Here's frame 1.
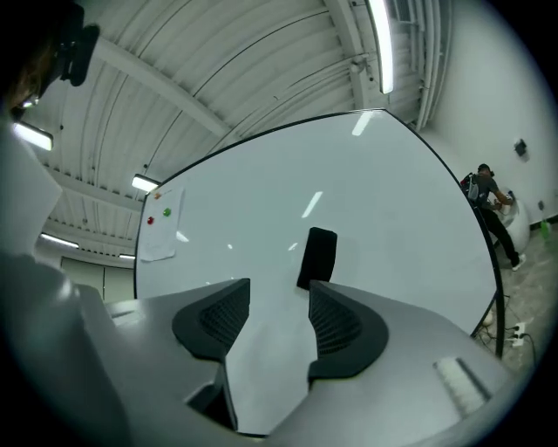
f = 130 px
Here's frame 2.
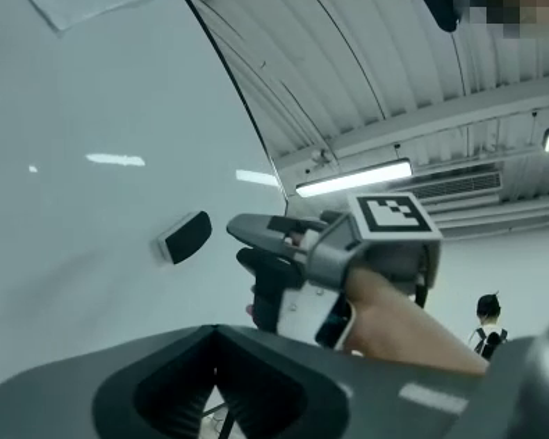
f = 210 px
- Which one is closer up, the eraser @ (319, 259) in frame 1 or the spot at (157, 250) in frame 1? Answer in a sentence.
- In the comparison between the eraser @ (319, 259) in frame 1 and the spot at (157, 250) in frame 1, the closer to the camera is the eraser @ (319, 259) in frame 1.
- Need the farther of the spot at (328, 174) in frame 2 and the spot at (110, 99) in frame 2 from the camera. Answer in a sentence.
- Between the spot at (110, 99) in frame 2 and the spot at (328, 174) in frame 2, the one that lies farther from the camera is the spot at (328, 174) in frame 2.
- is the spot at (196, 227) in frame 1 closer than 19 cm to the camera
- no
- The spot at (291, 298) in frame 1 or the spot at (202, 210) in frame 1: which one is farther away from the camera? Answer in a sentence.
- Seen from the camera, of the spot at (291, 298) in frame 1 and the spot at (202, 210) in frame 1 the further one is the spot at (202, 210) in frame 1.
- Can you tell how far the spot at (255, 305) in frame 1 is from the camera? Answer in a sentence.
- From the lens, the spot at (255, 305) in frame 1 is about 21.7 cm away.
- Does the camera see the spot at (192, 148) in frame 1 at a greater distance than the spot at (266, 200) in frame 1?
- yes
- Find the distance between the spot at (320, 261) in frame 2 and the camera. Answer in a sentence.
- The picture puts the spot at (320, 261) in frame 2 at a depth of 15.3 cm.
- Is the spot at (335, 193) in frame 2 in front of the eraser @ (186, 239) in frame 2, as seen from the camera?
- no
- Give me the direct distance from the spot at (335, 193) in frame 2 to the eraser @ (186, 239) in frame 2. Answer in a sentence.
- The actual distance between the spot at (335, 193) in frame 2 and the eraser @ (186, 239) in frame 2 is close to 227.7 cm.
